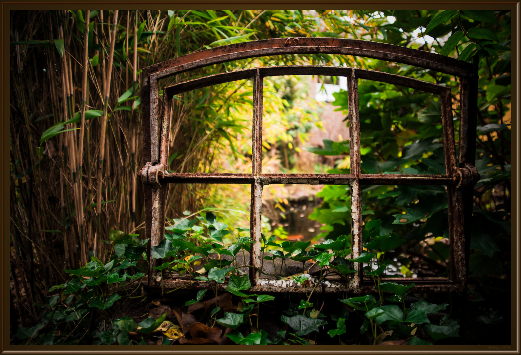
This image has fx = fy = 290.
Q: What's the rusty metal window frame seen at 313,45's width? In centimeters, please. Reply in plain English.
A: I'd put it at 80.3 cm.
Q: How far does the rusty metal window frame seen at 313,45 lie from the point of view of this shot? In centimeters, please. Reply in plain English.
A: 70.1 cm from the camera.
